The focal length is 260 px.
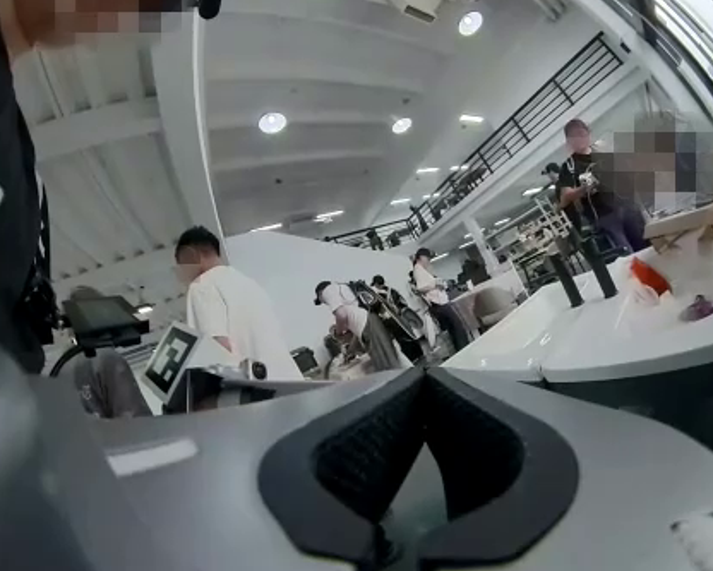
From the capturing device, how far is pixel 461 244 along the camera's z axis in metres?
6.171

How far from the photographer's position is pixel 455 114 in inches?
169.95

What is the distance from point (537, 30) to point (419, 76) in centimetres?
245.5

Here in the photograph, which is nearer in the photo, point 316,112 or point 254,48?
point 254,48

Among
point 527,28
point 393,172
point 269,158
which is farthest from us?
point 393,172

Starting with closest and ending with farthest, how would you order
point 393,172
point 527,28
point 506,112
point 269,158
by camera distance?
point 527,28 < point 506,112 < point 269,158 < point 393,172

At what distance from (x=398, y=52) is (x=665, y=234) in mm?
5082

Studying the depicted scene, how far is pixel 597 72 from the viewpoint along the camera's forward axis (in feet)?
6.492

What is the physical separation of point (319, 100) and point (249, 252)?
304.0 centimetres

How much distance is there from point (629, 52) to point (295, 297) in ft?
20.148

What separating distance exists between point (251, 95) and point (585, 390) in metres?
5.314

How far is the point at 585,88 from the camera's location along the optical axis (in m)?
2.331

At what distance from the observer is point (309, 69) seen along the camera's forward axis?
3.585 m

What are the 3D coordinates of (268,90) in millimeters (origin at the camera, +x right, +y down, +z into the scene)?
(-1708, -3204, 3768)

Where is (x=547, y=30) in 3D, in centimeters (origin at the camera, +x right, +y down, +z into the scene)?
(292.2, -426.8, 223.3)

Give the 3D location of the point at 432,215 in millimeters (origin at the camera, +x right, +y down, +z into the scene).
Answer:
(1925, -1805, 6301)

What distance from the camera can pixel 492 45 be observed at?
297.2cm

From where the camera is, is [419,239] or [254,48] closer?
[254,48]

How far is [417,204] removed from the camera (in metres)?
6.838

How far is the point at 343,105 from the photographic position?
4.472 meters

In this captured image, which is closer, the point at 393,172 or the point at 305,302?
the point at 305,302

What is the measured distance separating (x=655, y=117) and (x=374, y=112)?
17.288 ft

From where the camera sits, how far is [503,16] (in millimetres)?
2471
